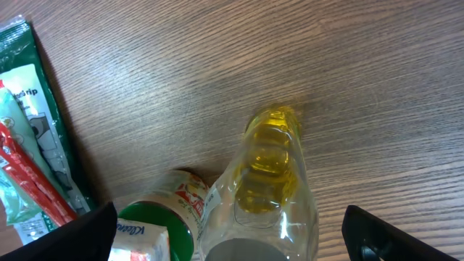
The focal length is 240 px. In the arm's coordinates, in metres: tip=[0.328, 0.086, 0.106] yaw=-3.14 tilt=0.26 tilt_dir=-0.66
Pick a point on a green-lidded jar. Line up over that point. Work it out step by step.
Green-lidded jar: pixel (168, 207)
Going straight down, the gripper lands at: (258, 135)
Offset right in the image ≈ -0.059 m
Offset up in the image ≈ -0.044 m
Image right, in the arm's axes = (cos(yaw), sin(yaw)) = (cos(-3.14), sin(-3.14)) = (-1.000, -0.002)
Image up, in the arm's axes = (-sin(yaw), cos(yaw)) = (0.002, -1.000)
Move = offset right × image right + offset up × image up = -0.059 × (-1.000, -0.002) + (-0.044) × (0.002, -1.000) = (0.059, 0.044) m
New position = tip + move = (0.328, 0.086) + (0.059, 0.044) = (0.387, 0.130) m
Distance to move = √(0.059² + 0.044²) = 0.074 m
Lined up before moving (within 0.02 m)? 0.074 ≥ 0.02, so no
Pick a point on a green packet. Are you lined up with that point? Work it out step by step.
Green packet: pixel (23, 79)
Going straight down, the gripper lands at: (258, 135)
Offset right in the image ≈ -0.233 m
Offset up in the image ≈ 0.044 m
Image right, in the arm's axes = (cos(yaw), sin(yaw)) = (cos(-3.14), sin(-3.14)) = (-1.000, -0.002)
Image up, in the arm's axes = (-sin(yaw), cos(yaw)) = (0.002, -1.000)
Move = offset right × image right + offset up × image up = -0.233 × (-1.000, -0.002) + 0.044 × (0.002, -1.000) = (0.233, -0.044) m
New position = tip + move = (0.328, 0.086) + (0.233, -0.044) = (0.561, 0.042) m
Distance to move = √(0.233² + (-0.044)²) = 0.237 m
Lined up (within 0.02 m)? 0.237 ≥ 0.02, so no
